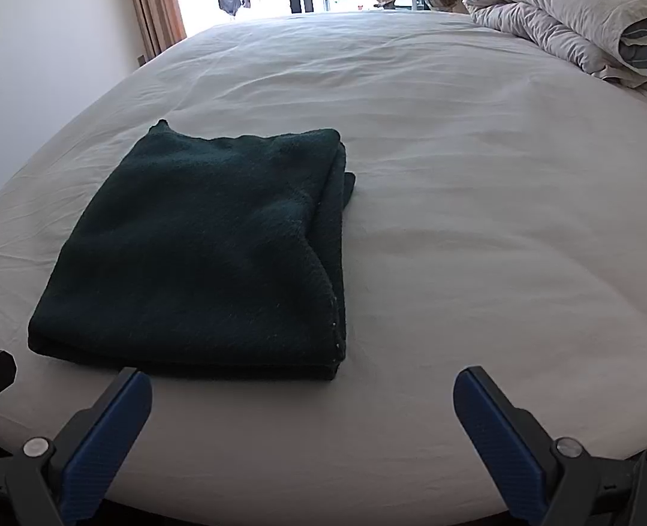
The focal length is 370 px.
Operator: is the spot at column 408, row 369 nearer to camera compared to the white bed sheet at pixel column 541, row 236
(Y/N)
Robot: Y
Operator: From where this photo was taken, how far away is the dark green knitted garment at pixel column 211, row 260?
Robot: 0.268 m or so.
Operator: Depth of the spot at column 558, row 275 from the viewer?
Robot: It's about 0.254 m away.
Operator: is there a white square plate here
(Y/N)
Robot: N
